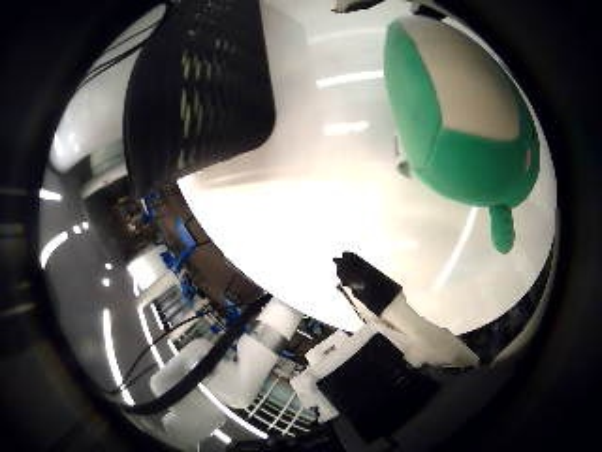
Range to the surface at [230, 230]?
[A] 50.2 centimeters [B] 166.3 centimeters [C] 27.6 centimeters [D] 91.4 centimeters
C
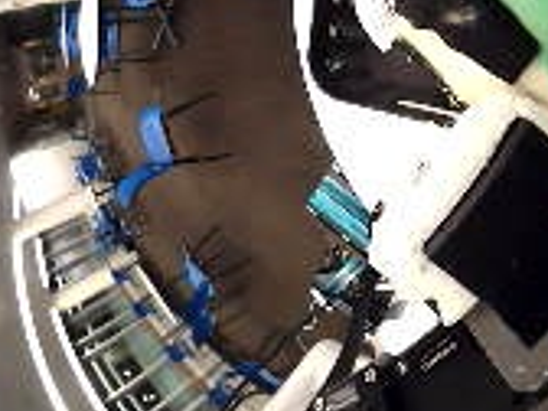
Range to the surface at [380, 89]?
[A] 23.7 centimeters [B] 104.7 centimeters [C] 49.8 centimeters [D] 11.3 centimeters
A
